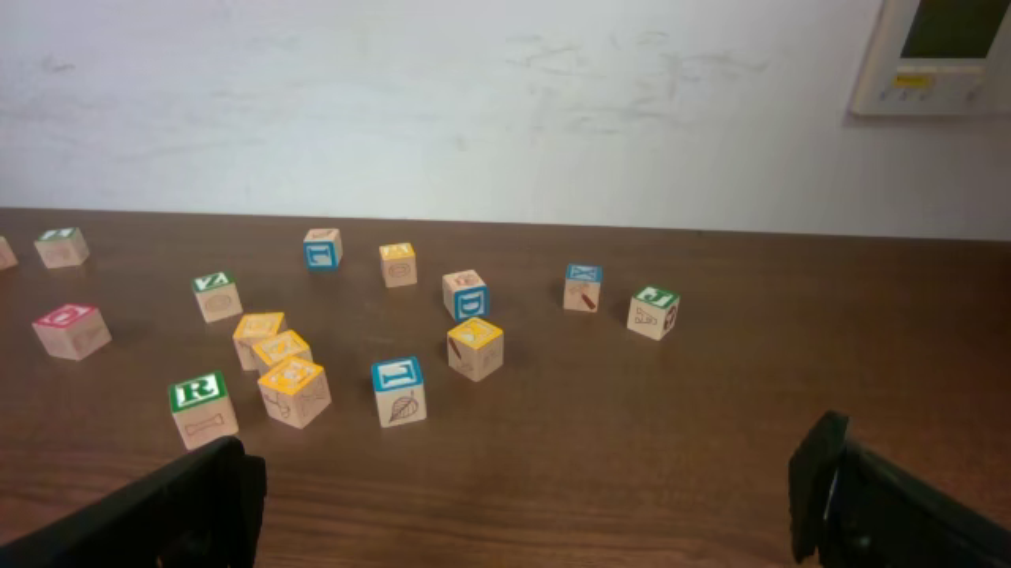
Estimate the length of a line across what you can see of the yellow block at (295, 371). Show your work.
Real span: about 2.8 cm
Edge pixels: (273, 389), (309, 361)
Apparent span = sqrt((309 - 273)^2 + (389 - 361)^2) = 46 px
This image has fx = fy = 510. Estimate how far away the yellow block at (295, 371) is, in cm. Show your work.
Depth = focal length * real span / apparent span = 510 * 2.8 / 46 = 31.0 cm
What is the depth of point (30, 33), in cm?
55.7
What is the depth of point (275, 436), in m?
0.326
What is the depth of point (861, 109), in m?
0.535
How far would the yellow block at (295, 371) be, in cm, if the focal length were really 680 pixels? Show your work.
Depth = focal length * real span / apparent span = 680 * 2.8 / 46 = 41.4 cm
